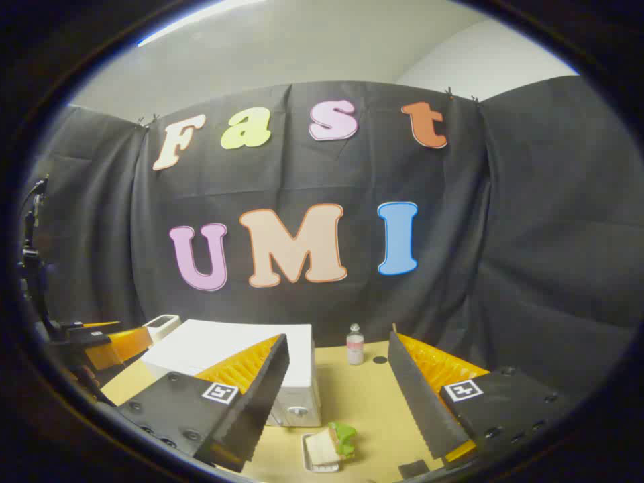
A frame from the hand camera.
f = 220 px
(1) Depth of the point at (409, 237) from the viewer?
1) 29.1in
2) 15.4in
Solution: 1
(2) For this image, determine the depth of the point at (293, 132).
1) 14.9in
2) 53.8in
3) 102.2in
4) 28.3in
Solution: 4
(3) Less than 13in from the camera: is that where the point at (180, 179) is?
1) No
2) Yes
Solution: 1
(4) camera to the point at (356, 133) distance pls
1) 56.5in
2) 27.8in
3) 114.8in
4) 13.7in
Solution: 2
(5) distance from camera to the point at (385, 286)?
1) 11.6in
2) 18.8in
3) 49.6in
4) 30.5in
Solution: 4
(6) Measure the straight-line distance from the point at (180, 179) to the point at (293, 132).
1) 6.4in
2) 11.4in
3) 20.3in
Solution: 3
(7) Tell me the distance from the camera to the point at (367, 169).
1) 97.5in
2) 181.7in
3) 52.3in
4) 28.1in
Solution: 4
